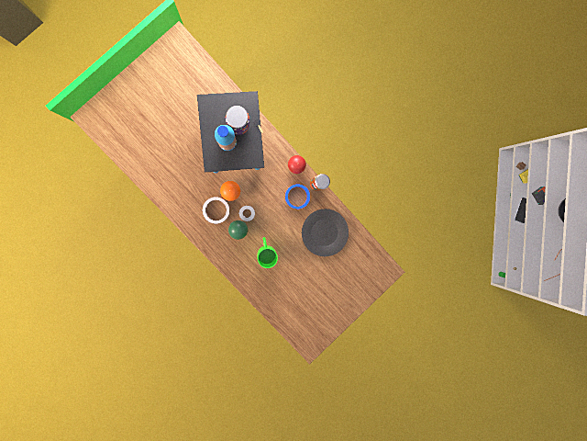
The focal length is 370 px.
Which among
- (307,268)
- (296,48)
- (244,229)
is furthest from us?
(296,48)

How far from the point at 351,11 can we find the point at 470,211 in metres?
1.483

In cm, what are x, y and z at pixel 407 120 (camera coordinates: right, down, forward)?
(72.9, -63.5, 239.2)

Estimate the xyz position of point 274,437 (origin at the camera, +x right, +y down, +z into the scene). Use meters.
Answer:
(-0.119, 1.378, 2.380)

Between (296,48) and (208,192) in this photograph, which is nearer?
(208,192)

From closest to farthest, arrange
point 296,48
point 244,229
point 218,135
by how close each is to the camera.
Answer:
point 218,135 → point 244,229 → point 296,48

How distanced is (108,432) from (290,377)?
114.2cm

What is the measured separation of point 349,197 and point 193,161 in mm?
1233

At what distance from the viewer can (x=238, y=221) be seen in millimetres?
1350

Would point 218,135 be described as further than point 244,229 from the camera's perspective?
No

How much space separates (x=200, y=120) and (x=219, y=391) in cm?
180.0

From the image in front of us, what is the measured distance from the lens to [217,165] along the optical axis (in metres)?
1.200

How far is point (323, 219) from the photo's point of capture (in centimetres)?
143.3

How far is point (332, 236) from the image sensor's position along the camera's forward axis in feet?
4.722

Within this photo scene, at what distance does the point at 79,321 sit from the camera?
2.229 meters

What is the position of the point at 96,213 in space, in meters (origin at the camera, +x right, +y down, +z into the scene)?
(-1.163, -0.041, 2.216)

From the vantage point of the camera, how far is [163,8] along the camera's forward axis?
4.051ft

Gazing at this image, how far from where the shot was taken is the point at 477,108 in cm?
243.8

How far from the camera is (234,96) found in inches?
47.12

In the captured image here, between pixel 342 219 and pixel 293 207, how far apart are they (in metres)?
0.193

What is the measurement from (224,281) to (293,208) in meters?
1.091

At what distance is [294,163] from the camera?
4.449 feet
